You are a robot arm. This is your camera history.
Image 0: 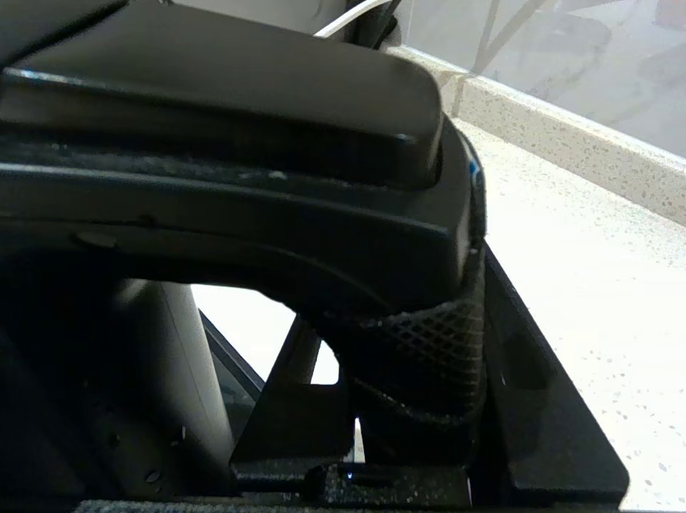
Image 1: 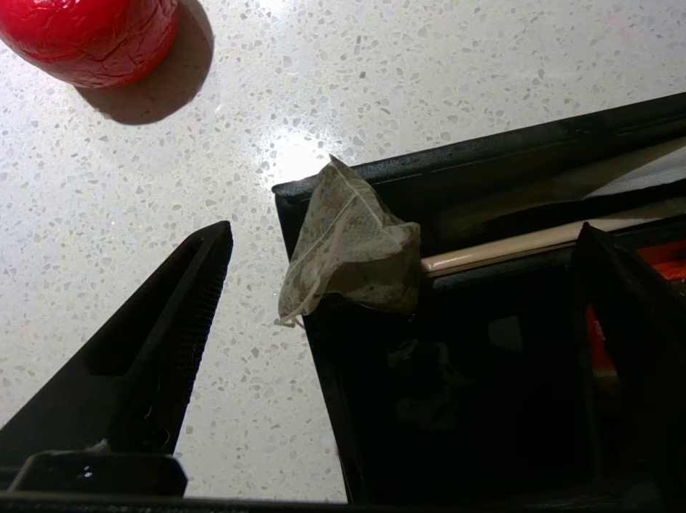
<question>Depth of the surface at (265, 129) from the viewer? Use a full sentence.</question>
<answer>The surface at (265, 129) appears at a camera distance of 22.9 cm.</answer>
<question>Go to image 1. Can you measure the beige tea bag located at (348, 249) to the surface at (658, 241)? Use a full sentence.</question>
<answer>The segment joining the beige tea bag located at (348, 249) and the surface at (658, 241) has a length of 11.1 cm.</answer>
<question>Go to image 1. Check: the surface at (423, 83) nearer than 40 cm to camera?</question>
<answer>yes</answer>
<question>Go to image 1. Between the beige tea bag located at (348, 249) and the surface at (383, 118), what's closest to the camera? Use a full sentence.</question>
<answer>Measured from the camera, the closer of the beige tea bag located at (348, 249) and the surface at (383, 118) is the beige tea bag located at (348, 249).</answer>
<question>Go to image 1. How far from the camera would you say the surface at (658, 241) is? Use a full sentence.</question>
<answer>The camera is separated from the surface at (658, 241) by 15.0 cm.</answer>
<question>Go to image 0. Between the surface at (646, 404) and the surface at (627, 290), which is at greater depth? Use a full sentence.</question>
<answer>Looking at the surface at (646, 404) and the surface at (627, 290), the one further back is the surface at (627, 290).</answer>
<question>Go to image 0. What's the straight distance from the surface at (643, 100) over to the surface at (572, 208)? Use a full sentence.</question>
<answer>The direct distance between the surface at (643, 100) and the surface at (572, 208) works out to 11.1 cm.</answer>
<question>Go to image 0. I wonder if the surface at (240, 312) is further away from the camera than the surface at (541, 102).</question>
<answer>no</answer>
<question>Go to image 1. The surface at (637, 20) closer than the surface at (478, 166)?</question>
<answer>no</answer>
